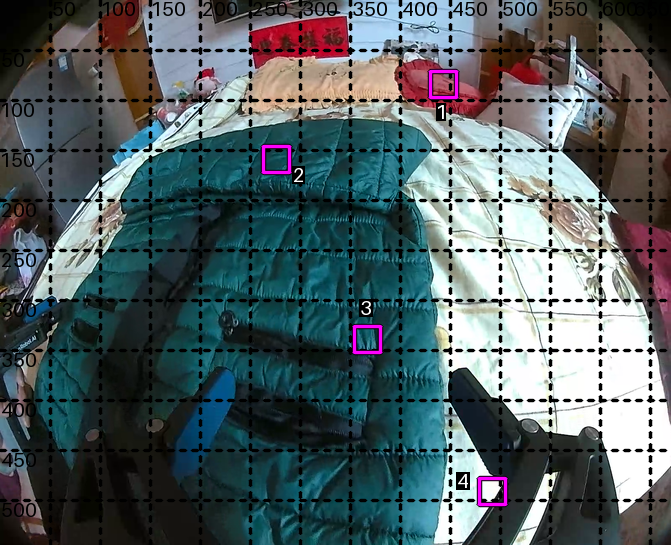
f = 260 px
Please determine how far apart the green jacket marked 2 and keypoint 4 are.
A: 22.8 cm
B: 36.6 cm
B

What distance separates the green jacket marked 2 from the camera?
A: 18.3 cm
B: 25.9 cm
B

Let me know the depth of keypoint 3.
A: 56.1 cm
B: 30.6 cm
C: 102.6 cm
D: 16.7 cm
D

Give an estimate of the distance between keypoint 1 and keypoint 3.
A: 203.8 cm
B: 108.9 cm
B

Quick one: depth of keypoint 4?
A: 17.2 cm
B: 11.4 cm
B

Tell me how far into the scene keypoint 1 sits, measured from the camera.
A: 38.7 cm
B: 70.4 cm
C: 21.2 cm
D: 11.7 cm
B

